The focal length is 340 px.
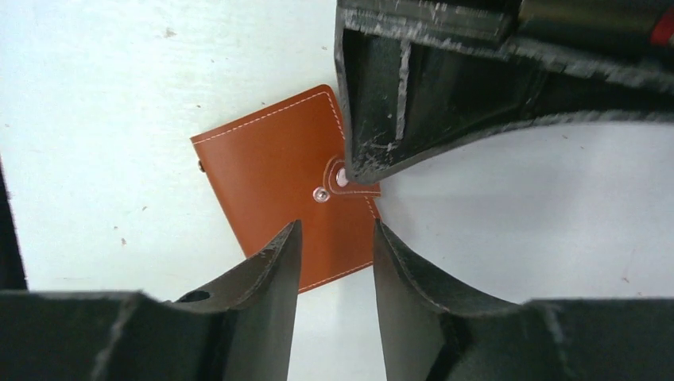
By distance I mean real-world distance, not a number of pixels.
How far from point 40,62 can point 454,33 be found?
19.1 centimetres

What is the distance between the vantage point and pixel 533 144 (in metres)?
0.206

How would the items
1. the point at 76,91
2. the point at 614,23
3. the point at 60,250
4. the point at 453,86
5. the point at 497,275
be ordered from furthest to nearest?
the point at 497,275, the point at 60,250, the point at 76,91, the point at 453,86, the point at 614,23

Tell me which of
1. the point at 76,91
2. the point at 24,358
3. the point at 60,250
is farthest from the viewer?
the point at 60,250

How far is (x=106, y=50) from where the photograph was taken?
0.165 m

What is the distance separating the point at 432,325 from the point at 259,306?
0.116ft

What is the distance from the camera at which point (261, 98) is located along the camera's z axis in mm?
180

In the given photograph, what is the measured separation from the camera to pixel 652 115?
8.5cm

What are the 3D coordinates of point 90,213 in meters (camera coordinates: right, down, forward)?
(-0.139, 0.013, 0.189)

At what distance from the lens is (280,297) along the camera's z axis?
3.74 inches

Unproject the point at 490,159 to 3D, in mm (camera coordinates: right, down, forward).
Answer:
(90, -18, 206)

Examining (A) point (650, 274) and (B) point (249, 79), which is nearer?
(B) point (249, 79)

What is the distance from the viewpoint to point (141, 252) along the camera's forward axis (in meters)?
0.200

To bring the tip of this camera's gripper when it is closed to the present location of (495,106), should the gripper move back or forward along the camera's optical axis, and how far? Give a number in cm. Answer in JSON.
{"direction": "back", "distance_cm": 3.7}

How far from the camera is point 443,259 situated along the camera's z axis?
22.4 cm

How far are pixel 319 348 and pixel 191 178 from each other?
142mm

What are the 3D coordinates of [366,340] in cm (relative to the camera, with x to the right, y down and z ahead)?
(1.8, 10.4, 23.8)

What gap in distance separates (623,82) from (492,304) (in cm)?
6.6

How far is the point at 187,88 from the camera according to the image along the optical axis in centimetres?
17.5

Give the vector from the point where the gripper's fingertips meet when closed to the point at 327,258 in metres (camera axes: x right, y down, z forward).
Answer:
(-0.005, 0.021, 0.043)

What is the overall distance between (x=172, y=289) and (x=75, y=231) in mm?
62

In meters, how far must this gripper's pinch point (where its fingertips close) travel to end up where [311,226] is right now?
0.039

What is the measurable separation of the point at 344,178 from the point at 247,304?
11.9 centimetres

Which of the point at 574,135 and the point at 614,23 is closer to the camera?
the point at 614,23

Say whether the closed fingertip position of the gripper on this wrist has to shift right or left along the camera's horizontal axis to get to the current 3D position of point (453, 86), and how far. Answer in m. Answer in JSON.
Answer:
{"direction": "right", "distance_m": 0.040}

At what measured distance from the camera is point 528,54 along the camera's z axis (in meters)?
0.088
